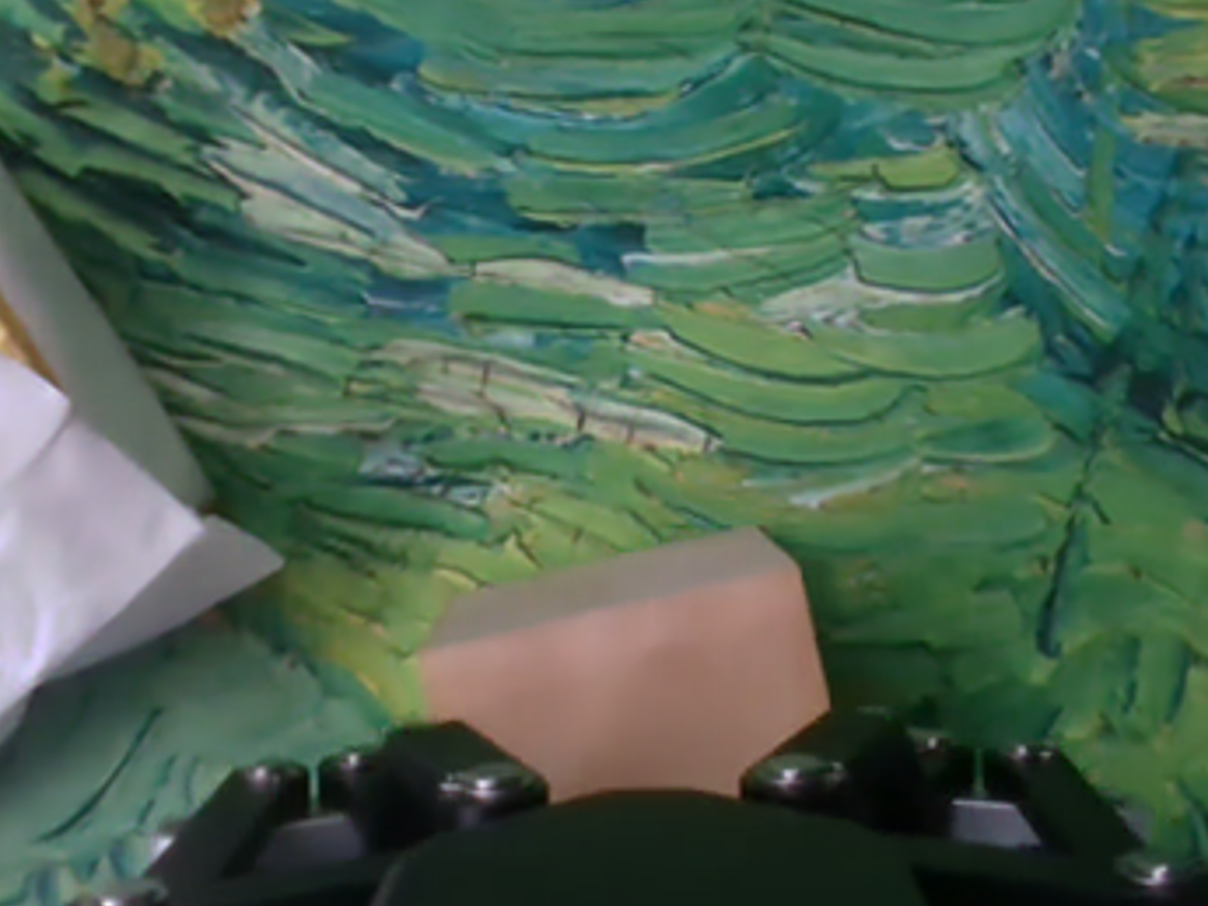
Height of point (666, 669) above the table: 6.4 cm.
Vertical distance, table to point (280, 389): 0.0 cm.
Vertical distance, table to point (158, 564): 4.9 cm.
